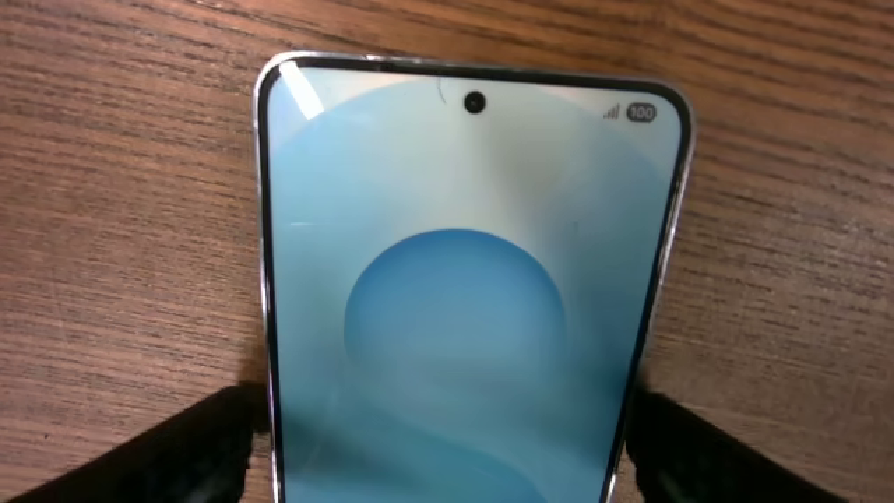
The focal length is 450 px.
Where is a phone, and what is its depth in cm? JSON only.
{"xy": [470, 187], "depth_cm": 7.9}
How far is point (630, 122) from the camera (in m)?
0.078
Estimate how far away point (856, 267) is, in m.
0.088
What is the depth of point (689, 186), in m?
0.084
